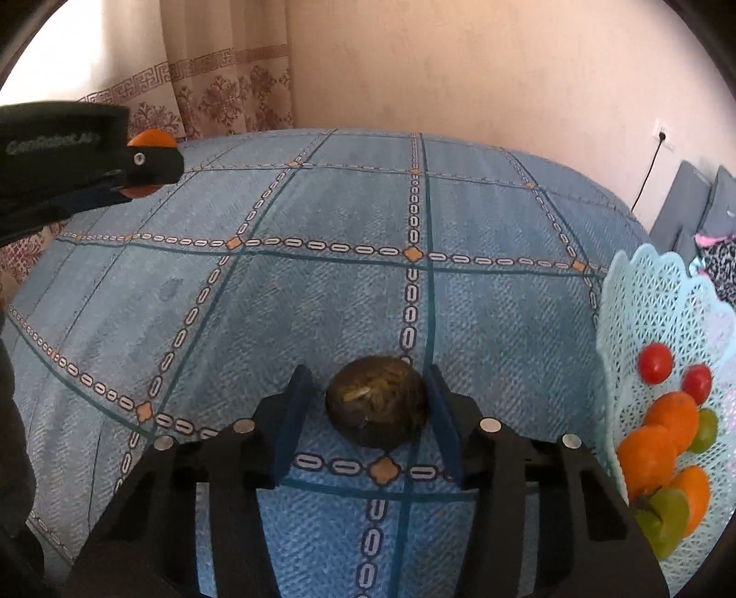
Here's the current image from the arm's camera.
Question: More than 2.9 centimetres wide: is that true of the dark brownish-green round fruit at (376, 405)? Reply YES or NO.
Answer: YES

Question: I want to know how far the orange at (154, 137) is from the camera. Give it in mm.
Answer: 93 millimetres

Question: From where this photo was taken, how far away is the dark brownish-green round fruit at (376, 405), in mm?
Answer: 96 millimetres

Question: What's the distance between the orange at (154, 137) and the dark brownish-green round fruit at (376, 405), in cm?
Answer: 16 centimetres

